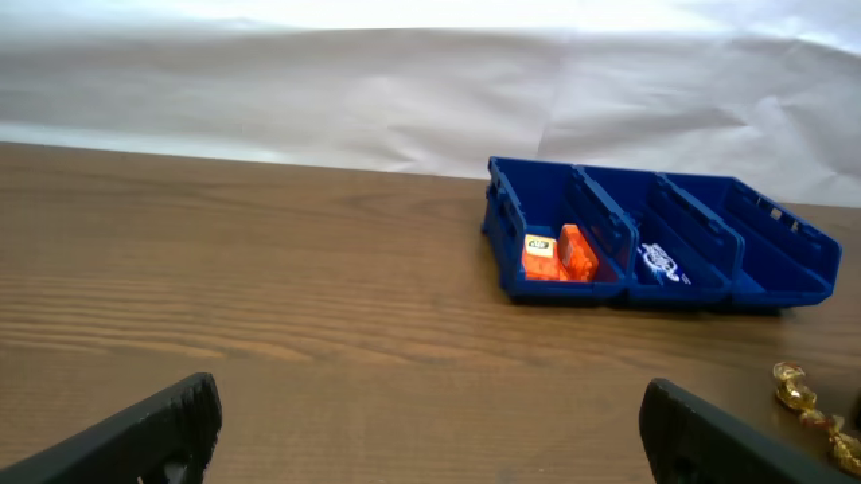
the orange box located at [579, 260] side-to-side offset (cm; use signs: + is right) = 12.4
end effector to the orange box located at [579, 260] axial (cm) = 28.1
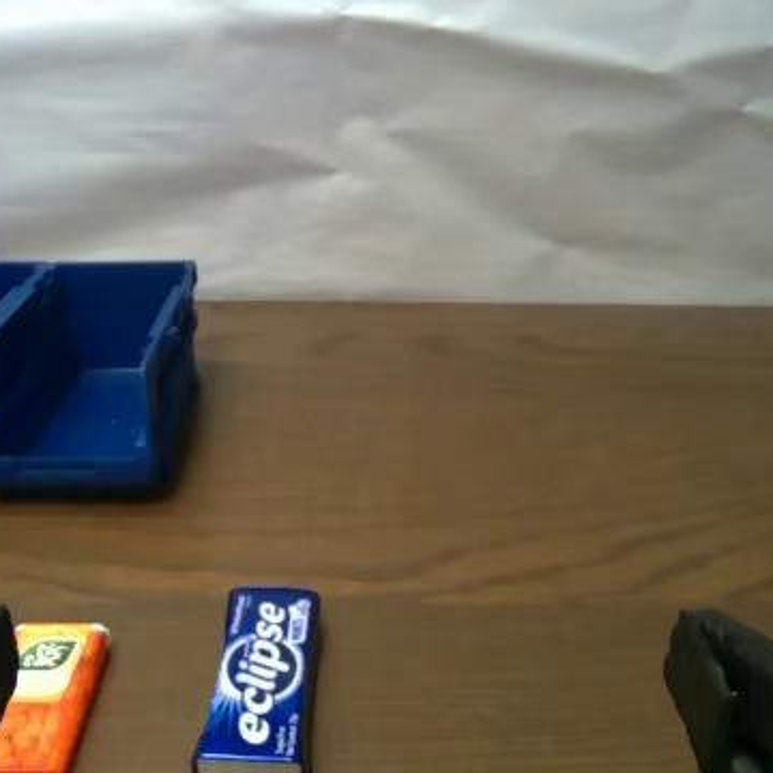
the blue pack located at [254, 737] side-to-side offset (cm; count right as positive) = -3.4
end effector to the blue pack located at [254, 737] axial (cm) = 8.0
